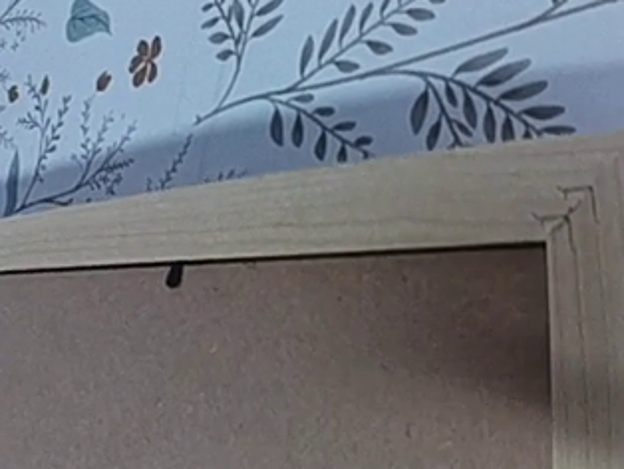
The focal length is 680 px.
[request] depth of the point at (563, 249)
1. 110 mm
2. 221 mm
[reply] 1
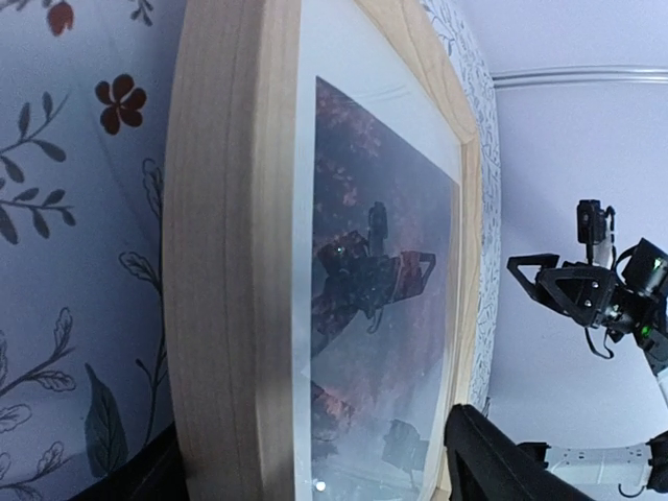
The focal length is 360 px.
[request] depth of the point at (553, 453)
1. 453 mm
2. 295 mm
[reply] 1
